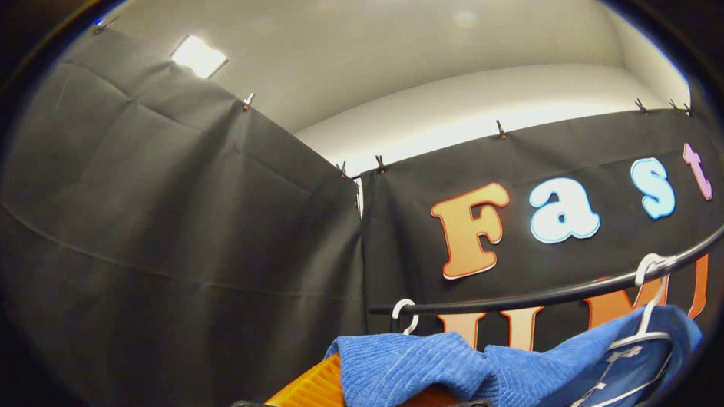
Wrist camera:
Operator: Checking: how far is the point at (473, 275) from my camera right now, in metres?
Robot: Approximately 0.640 m.
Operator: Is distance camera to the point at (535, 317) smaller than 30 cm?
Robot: Nope.
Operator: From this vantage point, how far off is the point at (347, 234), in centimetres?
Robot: Approximately 91.1 cm.
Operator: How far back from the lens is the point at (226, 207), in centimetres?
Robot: Approximately 53.2 cm.
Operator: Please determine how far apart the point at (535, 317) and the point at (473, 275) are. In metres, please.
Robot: Approximately 0.244 m.
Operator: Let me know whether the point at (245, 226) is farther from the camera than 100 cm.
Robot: Nope.
